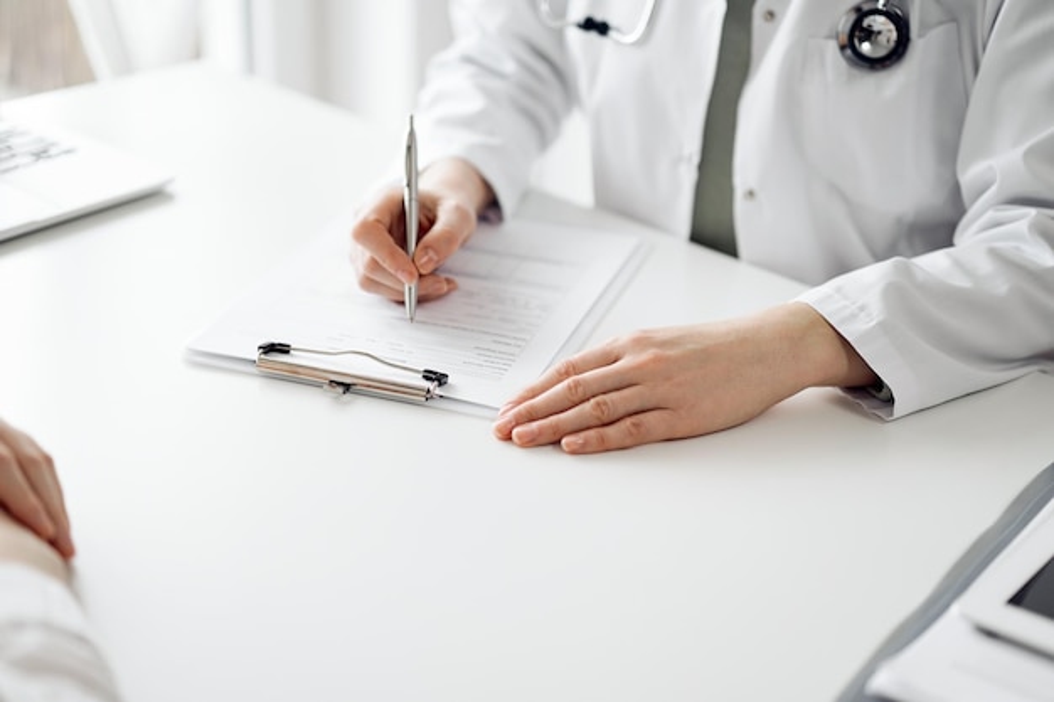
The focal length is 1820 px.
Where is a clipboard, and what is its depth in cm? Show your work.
Location: (447, 332)
Edges: (187, 352), (628, 281)
Apparent span = √((628 - 187)² + (352 - 281)²) = 447 px
Actual span ≈ 29.5 cm
Distance = focal length × actual span / apparent span = 1820 × 29.5 / 447 = 120.1 cm
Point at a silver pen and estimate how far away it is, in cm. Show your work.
Location: (411, 212)
Edges: (411, 115), (411, 320)
Apparent span = 320 - 115 = 205 px
Actual span ≈ 13.4 cm
Distance = focal length × actual span / apparent span = 1820 × 13.4 / 205 = 119.0 cm
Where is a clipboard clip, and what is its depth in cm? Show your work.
Location: (349, 379)
Edges: (256, 357), (438, 389)
Apparent span = √((438 - 256)² + (389 - 357)²) = 185 px
Actual span ≈ 11.4 cm
Distance = focal length × actual span / apparent span = 1820 × 11.4 / 185 = 112.2 cm
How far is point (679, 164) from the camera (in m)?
1.404
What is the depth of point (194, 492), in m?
1.037
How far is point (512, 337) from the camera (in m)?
1.189
